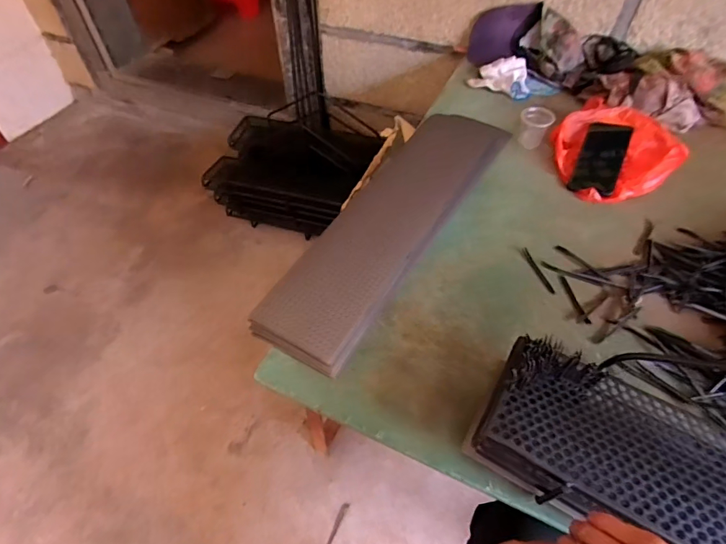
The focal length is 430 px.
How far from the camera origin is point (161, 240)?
1465 millimetres

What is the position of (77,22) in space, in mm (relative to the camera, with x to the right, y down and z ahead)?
(-1128, -984, 1663)

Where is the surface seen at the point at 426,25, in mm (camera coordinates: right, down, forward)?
(165, -647, 1130)

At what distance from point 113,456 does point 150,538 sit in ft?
0.75

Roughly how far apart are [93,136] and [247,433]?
4.980 feet

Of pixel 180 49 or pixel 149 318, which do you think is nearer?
pixel 149 318

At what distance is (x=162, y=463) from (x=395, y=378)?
2.529ft

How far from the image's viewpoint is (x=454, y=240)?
28.17 inches

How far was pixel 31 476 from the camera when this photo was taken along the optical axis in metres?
1.03

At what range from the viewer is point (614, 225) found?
2.418 feet

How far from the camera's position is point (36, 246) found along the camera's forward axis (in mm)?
1484

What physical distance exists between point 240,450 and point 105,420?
0.38 m

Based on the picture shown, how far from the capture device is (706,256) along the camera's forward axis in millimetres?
655

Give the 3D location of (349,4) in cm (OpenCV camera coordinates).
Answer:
(-3.7, -74.1, 118.7)

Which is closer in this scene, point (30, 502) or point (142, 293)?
point (30, 502)

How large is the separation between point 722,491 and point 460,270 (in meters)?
0.39

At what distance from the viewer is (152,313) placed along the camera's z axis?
1.31 meters

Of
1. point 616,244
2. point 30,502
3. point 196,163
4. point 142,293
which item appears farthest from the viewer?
point 196,163

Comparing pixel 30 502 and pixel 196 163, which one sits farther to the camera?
pixel 196 163

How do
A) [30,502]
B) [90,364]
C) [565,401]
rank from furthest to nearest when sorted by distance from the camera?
[90,364], [30,502], [565,401]

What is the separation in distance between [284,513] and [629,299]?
2.785 ft

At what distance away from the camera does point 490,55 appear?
42.45 inches

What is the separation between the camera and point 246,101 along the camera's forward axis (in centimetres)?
168.4
